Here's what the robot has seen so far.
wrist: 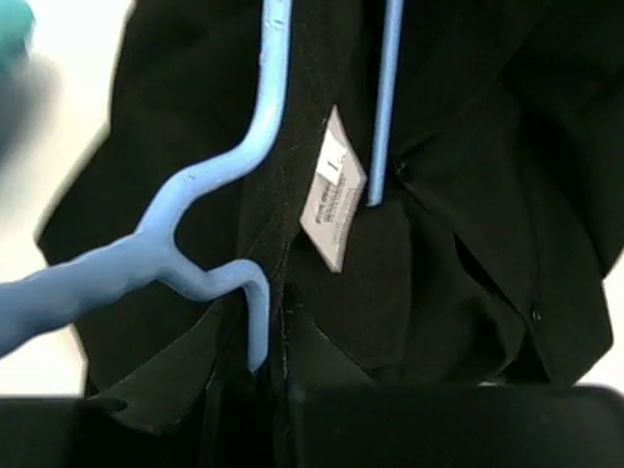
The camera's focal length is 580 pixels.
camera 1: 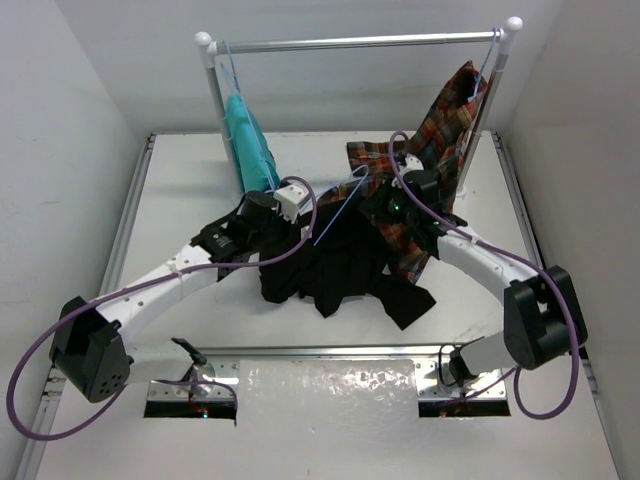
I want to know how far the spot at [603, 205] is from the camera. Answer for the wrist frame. 25.0 cm
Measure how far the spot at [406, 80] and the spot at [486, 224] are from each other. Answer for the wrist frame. 6.5 cm
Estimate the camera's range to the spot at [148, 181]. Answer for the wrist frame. 24.3 cm
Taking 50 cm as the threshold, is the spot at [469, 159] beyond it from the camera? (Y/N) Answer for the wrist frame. N
